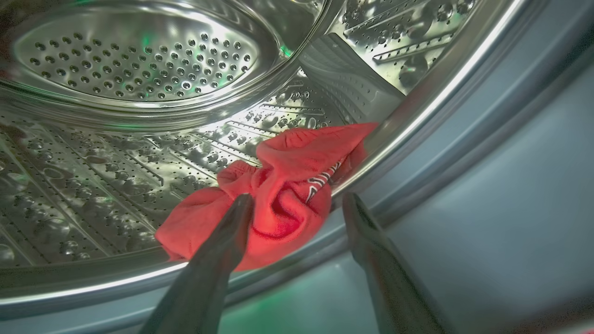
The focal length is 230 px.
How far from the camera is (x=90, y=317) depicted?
0.13m

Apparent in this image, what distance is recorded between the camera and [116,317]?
13.6 centimetres

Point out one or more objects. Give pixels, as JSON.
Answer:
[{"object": "steel drum", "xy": [115, 60]}, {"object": "red clothes", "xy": [283, 186]}, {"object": "grey gasket", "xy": [464, 186]}]

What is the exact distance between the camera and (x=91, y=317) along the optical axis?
0.423 ft
